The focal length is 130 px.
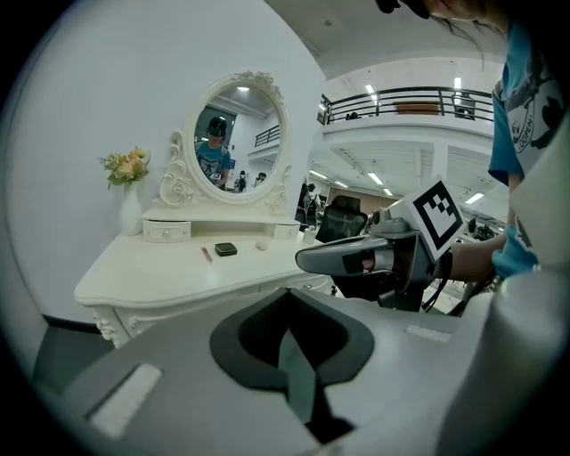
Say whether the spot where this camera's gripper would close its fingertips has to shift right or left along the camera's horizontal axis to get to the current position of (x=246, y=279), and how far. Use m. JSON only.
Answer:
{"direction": "left", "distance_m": 0.116}

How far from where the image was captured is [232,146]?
0.578m

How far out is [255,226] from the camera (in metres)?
0.729

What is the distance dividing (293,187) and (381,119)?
2487 mm

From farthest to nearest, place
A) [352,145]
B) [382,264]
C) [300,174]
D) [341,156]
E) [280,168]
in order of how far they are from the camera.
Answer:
[341,156] → [352,145] → [300,174] → [280,168] → [382,264]

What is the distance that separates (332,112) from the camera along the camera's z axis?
2.797 metres

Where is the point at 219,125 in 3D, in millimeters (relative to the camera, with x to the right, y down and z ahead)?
(-312, -466, 498)

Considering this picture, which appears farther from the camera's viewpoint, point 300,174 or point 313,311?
point 300,174

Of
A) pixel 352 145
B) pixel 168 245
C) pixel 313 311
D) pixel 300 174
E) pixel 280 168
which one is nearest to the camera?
pixel 313 311

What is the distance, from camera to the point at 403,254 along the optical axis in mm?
113

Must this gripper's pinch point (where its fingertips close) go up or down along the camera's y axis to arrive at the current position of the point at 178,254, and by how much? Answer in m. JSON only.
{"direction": "down", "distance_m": 0.036}

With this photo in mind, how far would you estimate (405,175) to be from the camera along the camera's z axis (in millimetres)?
2971

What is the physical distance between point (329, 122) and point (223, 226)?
12.123 ft

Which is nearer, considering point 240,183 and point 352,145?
point 240,183

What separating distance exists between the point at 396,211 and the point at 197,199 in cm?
66.5

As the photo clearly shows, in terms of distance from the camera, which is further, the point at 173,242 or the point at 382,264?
the point at 173,242

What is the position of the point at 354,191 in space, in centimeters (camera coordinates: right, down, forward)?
(251.7, -125.2, 459.8)

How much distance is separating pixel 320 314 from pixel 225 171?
0.690m

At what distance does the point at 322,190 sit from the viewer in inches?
175.07

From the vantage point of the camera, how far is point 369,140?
2033 millimetres

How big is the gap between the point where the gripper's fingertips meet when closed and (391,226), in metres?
0.119

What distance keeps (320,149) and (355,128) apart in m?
1.070

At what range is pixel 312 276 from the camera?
0.508 meters

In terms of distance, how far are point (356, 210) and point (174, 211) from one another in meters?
1.461

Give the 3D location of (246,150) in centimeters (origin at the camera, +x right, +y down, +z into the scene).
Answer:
(-21.0, -39.1, 62.5)

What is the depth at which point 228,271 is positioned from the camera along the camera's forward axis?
348 millimetres

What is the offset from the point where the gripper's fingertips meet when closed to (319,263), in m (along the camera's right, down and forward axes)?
(0.027, -0.012, 0.032)
